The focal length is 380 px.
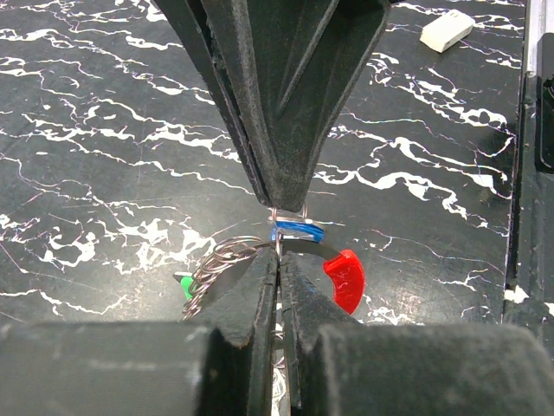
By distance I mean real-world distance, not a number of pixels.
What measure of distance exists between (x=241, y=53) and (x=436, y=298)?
0.787 ft

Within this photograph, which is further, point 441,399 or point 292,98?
point 292,98

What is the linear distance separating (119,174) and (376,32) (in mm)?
271

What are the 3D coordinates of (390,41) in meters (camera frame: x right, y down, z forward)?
(0.129, -0.189, 0.422)

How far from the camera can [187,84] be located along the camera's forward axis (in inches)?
15.33

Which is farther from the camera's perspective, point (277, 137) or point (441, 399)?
point (277, 137)

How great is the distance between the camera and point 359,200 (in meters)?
0.318

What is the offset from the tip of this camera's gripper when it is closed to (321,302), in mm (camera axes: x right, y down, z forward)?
(10, 4, -60)

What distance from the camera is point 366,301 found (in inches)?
10.82

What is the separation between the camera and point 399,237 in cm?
30.0

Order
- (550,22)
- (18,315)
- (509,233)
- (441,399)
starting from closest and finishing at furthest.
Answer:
1. (441,399)
2. (18,315)
3. (509,233)
4. (550,22)

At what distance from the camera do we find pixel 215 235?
303 millimetres

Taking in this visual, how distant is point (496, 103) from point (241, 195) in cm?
27.5

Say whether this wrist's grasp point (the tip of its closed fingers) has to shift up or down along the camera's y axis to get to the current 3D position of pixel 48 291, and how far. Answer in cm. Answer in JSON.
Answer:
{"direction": "down", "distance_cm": 4.4}

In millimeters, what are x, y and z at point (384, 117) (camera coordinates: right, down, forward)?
(106, -89, 365)

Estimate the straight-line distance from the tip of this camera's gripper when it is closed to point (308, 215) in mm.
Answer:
165

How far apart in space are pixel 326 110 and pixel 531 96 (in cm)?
35.7

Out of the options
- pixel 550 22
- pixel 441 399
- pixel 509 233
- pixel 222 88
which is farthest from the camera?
pixel 550 22

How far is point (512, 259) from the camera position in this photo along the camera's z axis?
0.294m

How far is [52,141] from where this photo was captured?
1.159ft

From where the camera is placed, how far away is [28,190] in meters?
0.326

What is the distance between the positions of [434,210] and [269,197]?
0.736 ft

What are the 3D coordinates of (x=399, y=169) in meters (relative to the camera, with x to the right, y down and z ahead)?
(0.110, -0.035, 0.334)

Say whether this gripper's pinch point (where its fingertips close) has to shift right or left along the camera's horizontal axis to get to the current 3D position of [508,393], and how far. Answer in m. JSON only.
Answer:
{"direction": "right", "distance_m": 0.018}

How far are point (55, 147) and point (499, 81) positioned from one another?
449 mm

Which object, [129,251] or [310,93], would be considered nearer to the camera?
[310,93]

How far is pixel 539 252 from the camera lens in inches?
11.66
